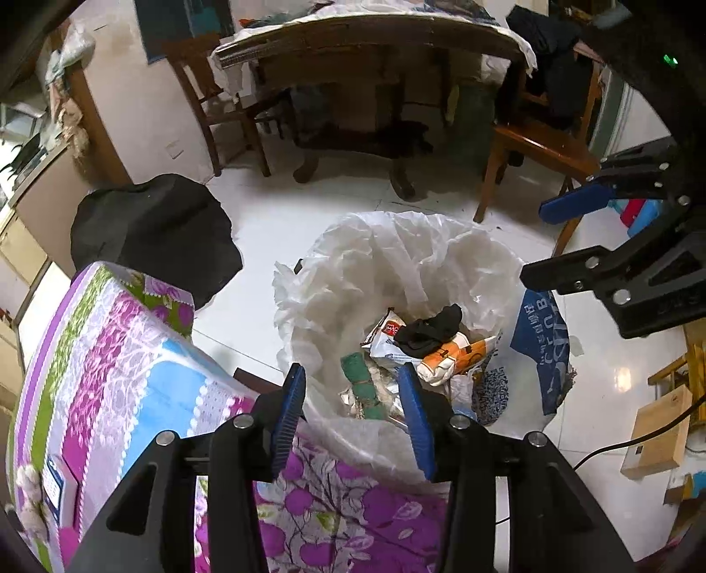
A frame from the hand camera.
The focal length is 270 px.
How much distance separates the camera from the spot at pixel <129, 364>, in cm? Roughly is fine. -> 18 centimeters
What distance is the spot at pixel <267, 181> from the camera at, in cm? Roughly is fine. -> 126 centimeters
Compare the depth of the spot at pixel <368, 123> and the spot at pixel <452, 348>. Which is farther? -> the spot at pixel <368, 123>
